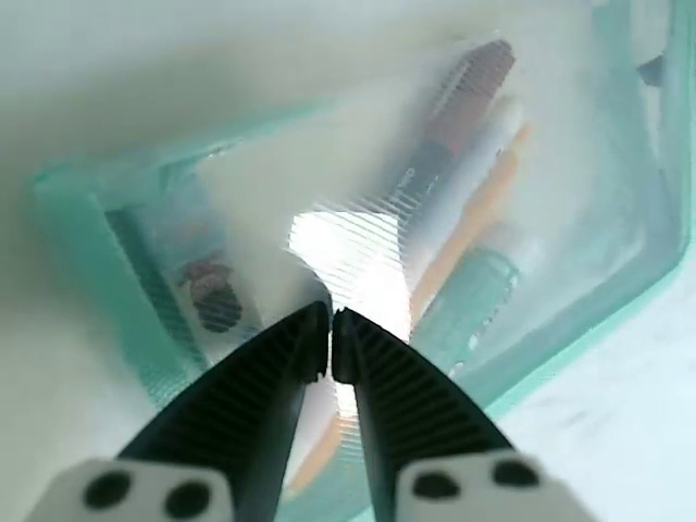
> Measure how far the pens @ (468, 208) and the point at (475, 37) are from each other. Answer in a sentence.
The distance of the pens @ (468, 208) from the point at (475, 37) is about 6.0 centimetres.
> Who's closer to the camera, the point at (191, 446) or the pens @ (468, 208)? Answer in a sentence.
In the depth comparison of the point at (191, 446) and the pens @ (468, 208), the closer one is the point at (191, 446).
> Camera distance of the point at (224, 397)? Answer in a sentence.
Measured from the camera, the point at (224, 397) is 10.1 centimetres away.
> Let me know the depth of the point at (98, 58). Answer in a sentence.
Measured from the camera, the point at (98, 58) is 11.2 centimetres away.
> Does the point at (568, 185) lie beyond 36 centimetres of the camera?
nope
